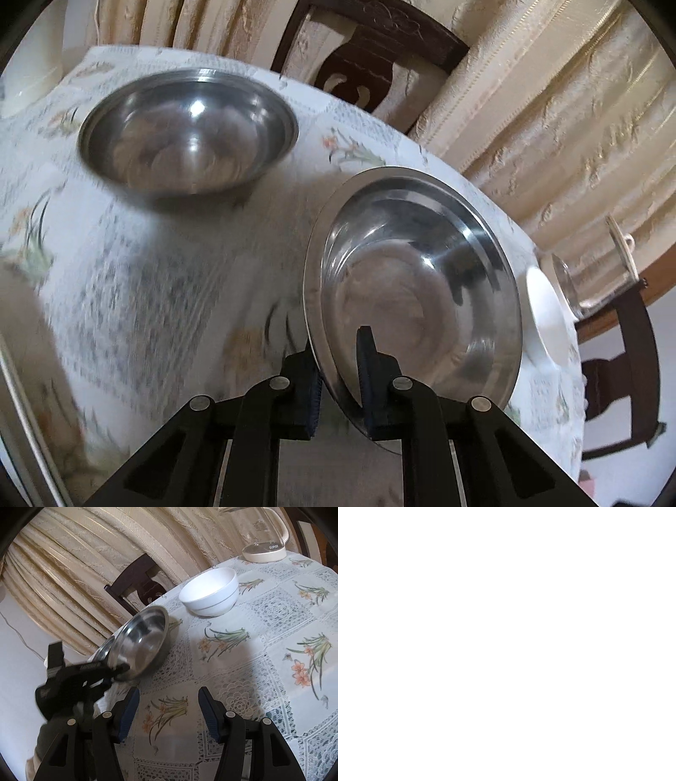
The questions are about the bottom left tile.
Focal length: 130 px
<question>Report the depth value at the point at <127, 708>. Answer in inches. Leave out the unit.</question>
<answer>3.4</answer>
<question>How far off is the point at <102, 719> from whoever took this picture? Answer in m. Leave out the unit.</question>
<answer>0.069</answer>
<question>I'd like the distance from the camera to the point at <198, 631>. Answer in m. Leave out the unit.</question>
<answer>0.219</answer>
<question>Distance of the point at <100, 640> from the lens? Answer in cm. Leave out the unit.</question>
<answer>89.9</answer>
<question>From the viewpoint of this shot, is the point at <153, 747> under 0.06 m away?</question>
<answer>no</answer>
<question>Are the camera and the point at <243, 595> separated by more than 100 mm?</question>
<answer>yes</answer>
